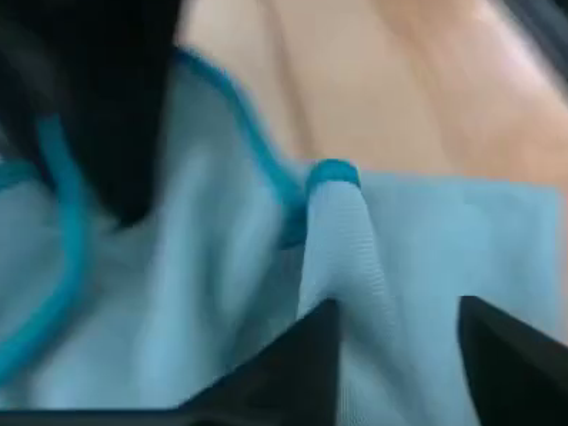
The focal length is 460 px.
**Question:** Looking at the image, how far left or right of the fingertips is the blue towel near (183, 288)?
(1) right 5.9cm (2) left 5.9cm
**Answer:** (2) left 5.9cm

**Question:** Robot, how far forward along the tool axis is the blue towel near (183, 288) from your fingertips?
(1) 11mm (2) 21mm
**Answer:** (2) 21mm

